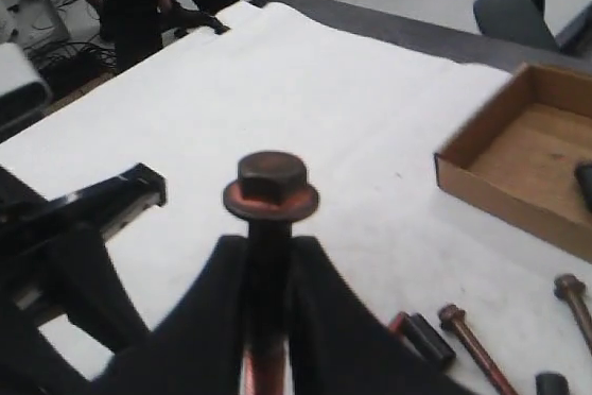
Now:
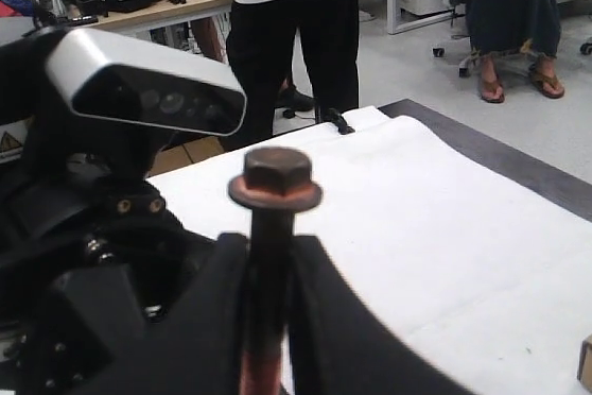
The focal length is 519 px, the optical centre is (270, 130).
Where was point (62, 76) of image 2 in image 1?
out of view
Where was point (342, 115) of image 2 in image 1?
[215, 16]
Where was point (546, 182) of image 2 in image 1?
[401, 32]
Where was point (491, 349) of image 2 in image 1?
[369, 182]
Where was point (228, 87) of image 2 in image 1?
moved
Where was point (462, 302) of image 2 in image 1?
[341, 152]
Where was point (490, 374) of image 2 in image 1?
[370, 201]
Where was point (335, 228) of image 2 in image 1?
[226, 122]
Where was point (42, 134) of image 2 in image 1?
moved
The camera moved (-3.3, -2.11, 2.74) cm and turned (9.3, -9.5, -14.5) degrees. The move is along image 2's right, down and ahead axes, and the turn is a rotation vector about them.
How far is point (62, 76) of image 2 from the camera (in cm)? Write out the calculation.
Match in image 1: out of view, so can't triangulate
Estimated depth ≈ 18.6 cm
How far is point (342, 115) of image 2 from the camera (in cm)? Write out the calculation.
Match in image 1: (215, 16)
Lens distortion: small
Corrected for the turn = (215, 16) rotated by (-9.3, 9.5, 14.5) degrees = (320, 102)
Parallax in x = 320 − 342 = -22 px
Pixels from centre = 320 − 270 = 50 px
Depth = (focal length × move right − pixels from centre × move ahead) ÷ parallax = (519 × (-3.3) − 50 × 2.74) ÷ (-22) = (-1712.7 − 137) ÷ (-22) = -1849.7 ÷ (-22) = 84.1 cm
